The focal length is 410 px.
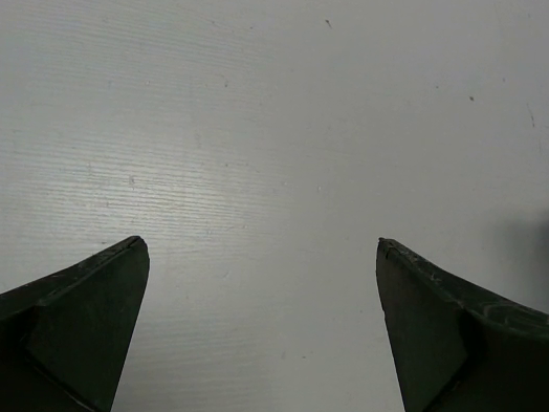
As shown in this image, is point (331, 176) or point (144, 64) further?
point (331, 176)

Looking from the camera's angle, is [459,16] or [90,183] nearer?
[90,183]

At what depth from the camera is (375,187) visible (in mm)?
413

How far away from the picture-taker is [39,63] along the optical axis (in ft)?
1.00

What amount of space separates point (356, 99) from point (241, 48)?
12.8 centimetres

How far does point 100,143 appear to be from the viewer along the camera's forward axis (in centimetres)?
31.4

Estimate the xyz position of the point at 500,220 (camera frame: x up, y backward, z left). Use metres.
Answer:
(-0.017, -0.479, -0.265)

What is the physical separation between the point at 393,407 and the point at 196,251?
234 mm

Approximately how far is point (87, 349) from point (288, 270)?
0.865ft

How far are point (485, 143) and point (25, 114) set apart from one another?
476mm

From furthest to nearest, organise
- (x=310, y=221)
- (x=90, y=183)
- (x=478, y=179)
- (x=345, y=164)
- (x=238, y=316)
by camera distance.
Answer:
(x=478, y=179), (x=345, y=164), (x=310, y=221), (x=238, y=316), (x=90, y=183)

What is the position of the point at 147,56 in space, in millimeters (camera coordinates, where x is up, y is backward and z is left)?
(125, -340, 106)

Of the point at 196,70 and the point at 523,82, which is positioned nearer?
the point at 196,70

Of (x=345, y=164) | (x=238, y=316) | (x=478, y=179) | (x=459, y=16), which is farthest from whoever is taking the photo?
(x=459, y=16)

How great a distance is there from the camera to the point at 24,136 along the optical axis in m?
0.29

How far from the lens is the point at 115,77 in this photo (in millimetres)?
327

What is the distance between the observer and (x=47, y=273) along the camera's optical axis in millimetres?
286

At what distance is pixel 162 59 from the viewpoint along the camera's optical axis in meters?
0.34

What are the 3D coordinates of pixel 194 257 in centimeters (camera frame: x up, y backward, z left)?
(-4.1, -32.9, 6.4)

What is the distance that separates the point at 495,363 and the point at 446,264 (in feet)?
1.30

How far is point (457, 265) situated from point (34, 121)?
1.370 ft

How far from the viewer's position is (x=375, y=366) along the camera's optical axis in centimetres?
38.0

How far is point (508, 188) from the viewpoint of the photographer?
0.49m
